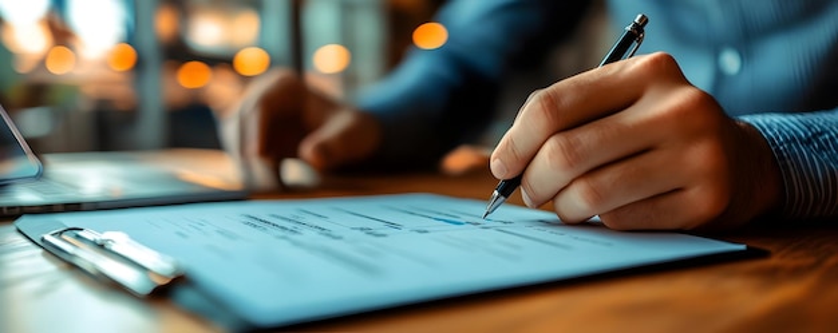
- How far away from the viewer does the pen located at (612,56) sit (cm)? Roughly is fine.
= 58
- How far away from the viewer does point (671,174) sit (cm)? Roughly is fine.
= 53
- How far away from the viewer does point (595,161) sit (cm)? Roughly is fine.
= 53
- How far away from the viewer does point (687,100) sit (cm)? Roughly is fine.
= 54
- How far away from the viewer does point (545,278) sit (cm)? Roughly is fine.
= 44
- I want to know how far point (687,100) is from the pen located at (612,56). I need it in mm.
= 57
